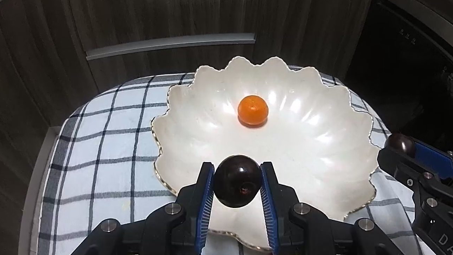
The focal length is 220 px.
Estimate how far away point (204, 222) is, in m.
0.08
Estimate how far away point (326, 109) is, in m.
0.31
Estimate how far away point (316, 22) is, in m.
0.66
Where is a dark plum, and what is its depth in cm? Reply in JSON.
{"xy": [238, 178], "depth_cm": 10.5}
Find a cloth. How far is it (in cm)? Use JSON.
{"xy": [99, 176], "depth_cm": 24.6}
